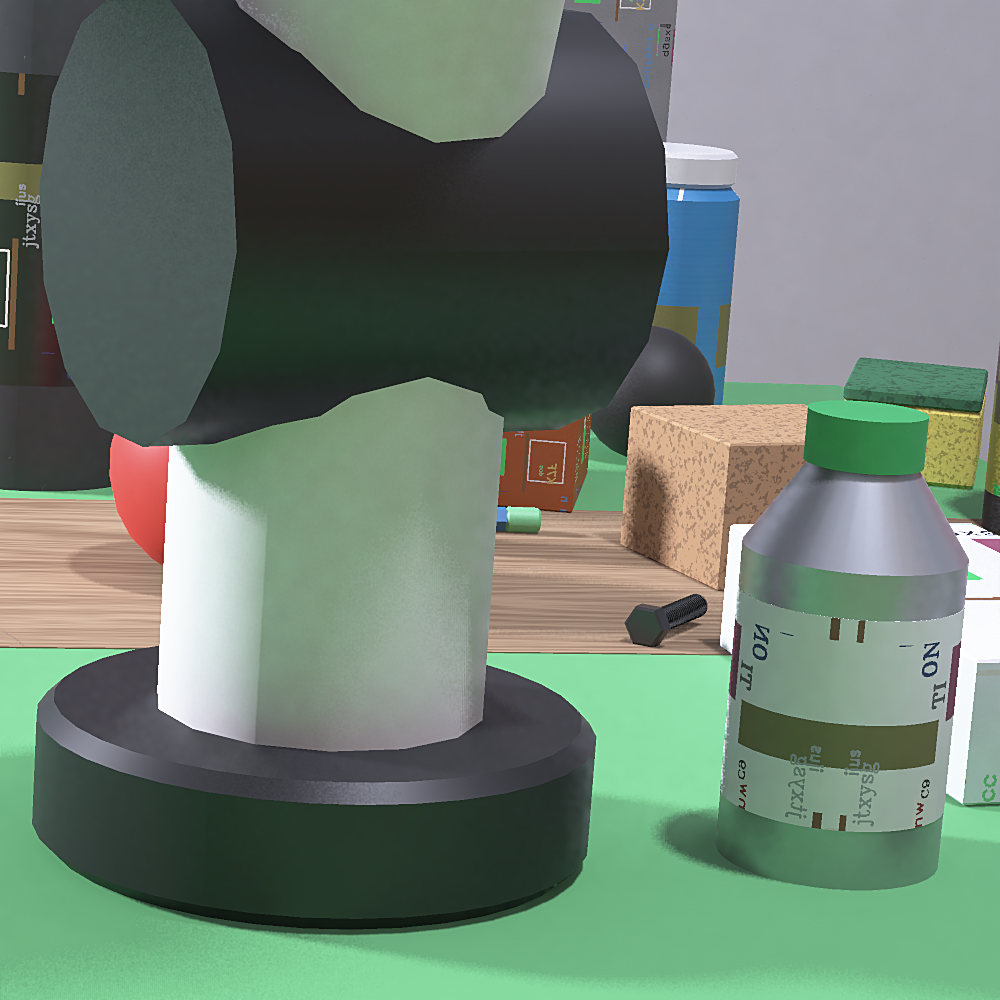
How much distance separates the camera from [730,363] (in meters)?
4.561

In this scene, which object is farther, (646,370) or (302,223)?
(646,370)

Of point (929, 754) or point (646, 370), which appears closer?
point (929, 754)

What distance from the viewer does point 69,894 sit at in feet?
2.346

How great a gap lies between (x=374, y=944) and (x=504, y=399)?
0.432 ft

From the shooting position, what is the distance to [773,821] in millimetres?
760

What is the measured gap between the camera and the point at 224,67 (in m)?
0.671

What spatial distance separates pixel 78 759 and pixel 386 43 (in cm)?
18.1

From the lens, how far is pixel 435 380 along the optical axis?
711 millimetres

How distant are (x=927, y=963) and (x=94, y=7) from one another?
1.840 feet

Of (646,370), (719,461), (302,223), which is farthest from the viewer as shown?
(646,370)

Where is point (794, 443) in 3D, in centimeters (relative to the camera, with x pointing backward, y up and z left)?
(-106.9, 2.0, -10.2)

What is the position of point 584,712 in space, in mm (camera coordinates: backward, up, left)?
(-903, -62, -25)

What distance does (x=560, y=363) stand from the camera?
725 millimetres

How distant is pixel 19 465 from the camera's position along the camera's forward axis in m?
1.152

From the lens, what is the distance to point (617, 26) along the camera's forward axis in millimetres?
1402

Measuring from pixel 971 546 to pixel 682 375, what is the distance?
32.0 centimetres

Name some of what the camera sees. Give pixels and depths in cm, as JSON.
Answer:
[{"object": "bottle", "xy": [845, 662], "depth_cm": 74.7}]
